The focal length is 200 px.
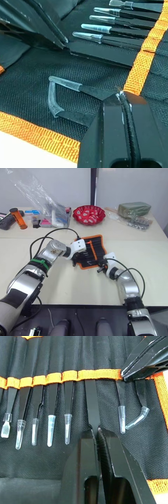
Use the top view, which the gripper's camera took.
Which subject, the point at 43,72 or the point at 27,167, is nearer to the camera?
the point at 27,167

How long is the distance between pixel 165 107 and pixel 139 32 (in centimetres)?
6.8

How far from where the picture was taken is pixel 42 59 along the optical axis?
5.69 inches

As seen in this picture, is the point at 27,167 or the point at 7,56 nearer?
the point at 27,167

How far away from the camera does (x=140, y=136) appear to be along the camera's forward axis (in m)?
0.06

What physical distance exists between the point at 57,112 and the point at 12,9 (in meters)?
0.07

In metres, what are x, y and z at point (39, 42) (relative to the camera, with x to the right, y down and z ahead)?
(-0.030, -0.028, 0.142)

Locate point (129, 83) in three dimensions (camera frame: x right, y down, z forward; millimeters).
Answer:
(27, 0, 117)

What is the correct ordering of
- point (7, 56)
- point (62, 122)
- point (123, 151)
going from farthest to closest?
1. point (7, 56)
2. point (62, 122)
3. point (123, 151)

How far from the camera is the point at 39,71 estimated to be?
136mm

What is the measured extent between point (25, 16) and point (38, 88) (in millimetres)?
44

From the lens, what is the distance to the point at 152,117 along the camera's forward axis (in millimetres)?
71

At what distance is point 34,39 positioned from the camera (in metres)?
0.14

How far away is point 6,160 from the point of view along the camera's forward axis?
103mm

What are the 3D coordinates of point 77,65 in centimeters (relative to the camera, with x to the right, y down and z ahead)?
(-0.4, -1.2, 13.6)

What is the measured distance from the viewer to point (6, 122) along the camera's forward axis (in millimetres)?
113

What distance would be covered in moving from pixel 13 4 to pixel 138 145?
107mm

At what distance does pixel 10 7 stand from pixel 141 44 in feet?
0.28

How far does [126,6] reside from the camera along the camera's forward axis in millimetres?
180

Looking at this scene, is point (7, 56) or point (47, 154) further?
point (7, 56)

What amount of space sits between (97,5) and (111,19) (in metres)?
0.03

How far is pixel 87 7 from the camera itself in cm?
19.4

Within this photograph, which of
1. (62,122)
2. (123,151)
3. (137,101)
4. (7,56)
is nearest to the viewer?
(123,151)
